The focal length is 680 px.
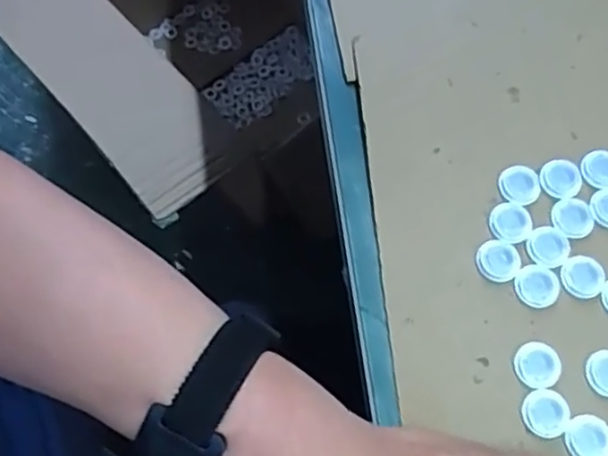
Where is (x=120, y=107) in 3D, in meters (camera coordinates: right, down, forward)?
(-0.241, -0.157, 0.893)

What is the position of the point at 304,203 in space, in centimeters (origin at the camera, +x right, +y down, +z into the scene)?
(0.1, -3.4, 94.9)

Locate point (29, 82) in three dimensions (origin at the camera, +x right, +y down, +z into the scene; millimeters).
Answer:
(-480, -254, 1194)

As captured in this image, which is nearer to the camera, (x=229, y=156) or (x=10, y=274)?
(x=10, y=274)

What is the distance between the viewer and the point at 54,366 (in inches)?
11.15

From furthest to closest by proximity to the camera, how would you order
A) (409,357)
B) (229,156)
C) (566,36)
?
(229,156) > (566,36) > (409,357)

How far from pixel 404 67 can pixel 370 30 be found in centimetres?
3.1

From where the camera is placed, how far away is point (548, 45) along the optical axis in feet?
1.348

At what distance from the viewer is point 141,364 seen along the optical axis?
27.6 centimetres

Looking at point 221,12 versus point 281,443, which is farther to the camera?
point 221,12

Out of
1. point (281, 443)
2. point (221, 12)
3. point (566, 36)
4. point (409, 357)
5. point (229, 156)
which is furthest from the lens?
point (221, 12)

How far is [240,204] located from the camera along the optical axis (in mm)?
929

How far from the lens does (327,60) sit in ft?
1.355

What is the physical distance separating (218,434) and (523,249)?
191 millimetres

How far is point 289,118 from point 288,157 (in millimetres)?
330

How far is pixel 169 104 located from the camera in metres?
0.906

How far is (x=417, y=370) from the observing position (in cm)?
34.6

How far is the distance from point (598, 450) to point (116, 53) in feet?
2.551

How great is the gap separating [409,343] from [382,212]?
7.3cm

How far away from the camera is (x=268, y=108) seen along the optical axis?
1.210 m

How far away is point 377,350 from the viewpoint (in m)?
0.348

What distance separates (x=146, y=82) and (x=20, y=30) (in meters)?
0.174

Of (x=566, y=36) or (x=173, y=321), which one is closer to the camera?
(x=173, y=321)
